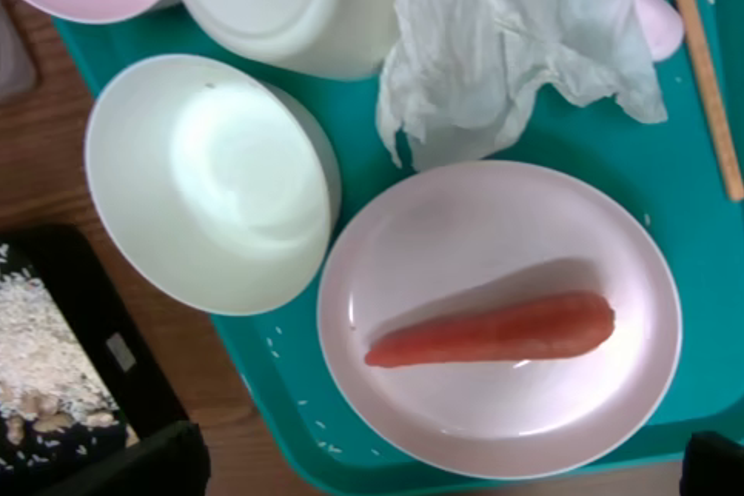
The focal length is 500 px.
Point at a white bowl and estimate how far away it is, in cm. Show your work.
Location: (214, 171)
Edges: (158, 285), (257, 82)
Size in the image = √((257 - 158)² + (285 - 82)²) = 226 px
True size ≈ 11.2 cm
Distance from the camera = focal length · true size / size in the image = 500 · 11.2 / 226 = 24.8 cm
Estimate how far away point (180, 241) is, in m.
0.26
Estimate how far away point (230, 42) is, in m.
0.16
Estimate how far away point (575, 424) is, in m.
0.29
